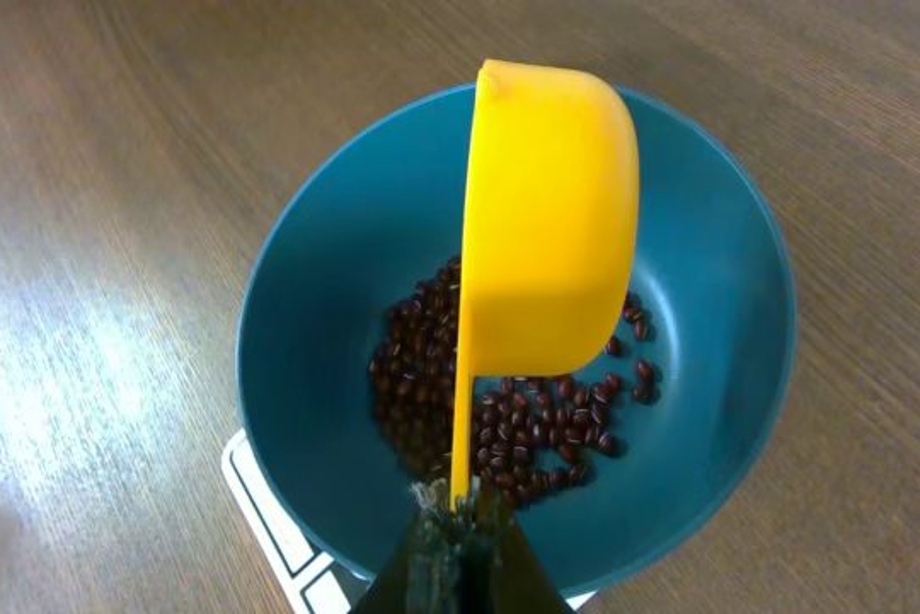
Prompt: Sideways distance, fingertips to the blue bowl @ [363, 237]?
[A] right 44 mm
[B] left 44 mm
Response: B

Prompt: From where the fingers are now, what move reaches the scale @ [322, 585]? Give all three directions.
[A] left 62 mm, up 130 mm and forward 88 mm
[B] right 62 mm, down 130 mm and forward 88 mm
[C] left 62 mm, down 130 mm and forward 88 mm
[D] right 62 mm, up 130 mm and forward 88 mm
Response: C

Prompt: left/right + up/down from the gripper axis to the yellow scoop @ [552, 159]
[A] right 15 mm and down 54 mm
[B] right 15 mm and up 54 mm
Response: B

Prompt: gripper pushed 200 mm where it points... still short of the blue bowl @ [363, 237]?
[A] No
[B] Yes
Response: A

